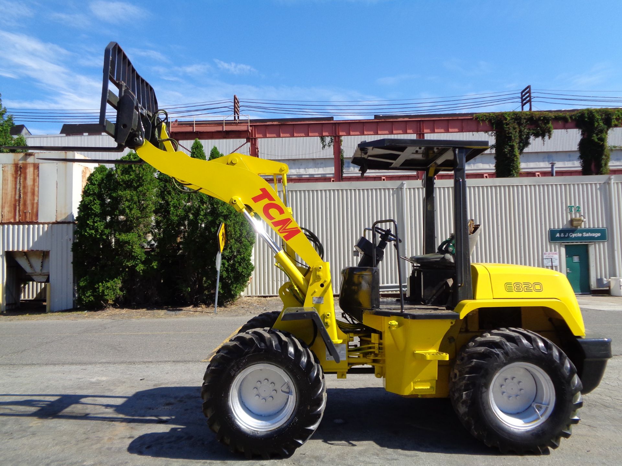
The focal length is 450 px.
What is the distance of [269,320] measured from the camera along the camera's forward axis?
535 centimetres

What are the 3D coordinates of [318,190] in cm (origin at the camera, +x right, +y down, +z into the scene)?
(28, -164, 1717)

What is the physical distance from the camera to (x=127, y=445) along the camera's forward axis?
4.21 m

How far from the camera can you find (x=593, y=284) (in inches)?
670

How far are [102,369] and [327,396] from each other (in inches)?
152

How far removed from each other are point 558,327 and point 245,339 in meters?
3.19

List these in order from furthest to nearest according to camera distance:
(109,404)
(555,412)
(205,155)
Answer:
(205,155) > (109,404) > (555,412)

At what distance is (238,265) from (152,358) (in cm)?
703

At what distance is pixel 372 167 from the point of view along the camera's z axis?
17.6ft

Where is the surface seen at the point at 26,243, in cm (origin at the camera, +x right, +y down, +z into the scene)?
(-958, 35, 1499)

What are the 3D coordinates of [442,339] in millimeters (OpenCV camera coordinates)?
(1269, 1031, 4301)

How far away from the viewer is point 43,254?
49.8 ft

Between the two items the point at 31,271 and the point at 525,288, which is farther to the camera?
the point at 31,271

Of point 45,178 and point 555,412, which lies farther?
point 45,178

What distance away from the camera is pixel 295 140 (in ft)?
132

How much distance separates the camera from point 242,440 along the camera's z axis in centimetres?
382

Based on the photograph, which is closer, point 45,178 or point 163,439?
point 163,439

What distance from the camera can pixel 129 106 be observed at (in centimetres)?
437

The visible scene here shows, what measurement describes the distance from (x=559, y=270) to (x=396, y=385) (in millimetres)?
15659

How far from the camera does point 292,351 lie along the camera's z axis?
3.96m

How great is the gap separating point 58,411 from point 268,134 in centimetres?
1739

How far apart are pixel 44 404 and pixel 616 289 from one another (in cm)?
1836

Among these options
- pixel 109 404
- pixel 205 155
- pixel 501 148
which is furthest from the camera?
pixel 501 148
